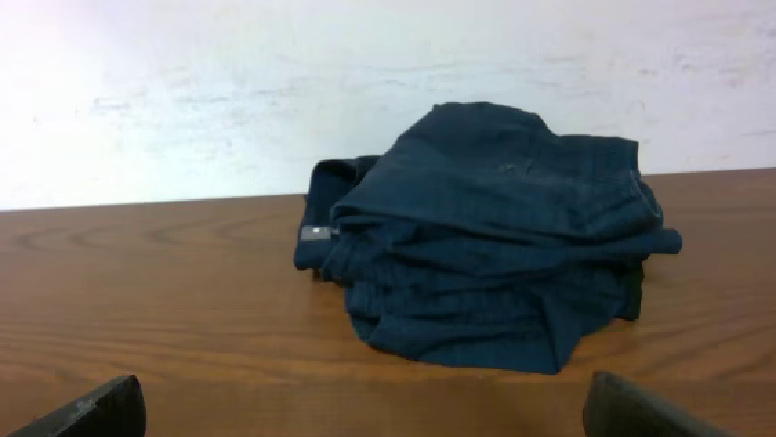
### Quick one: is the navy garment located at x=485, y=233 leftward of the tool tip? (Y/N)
N

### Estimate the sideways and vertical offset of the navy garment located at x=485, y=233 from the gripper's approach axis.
9.3 cm to the right, 6.0 cm down

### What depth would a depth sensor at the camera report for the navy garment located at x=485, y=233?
approx. 34.0 cm

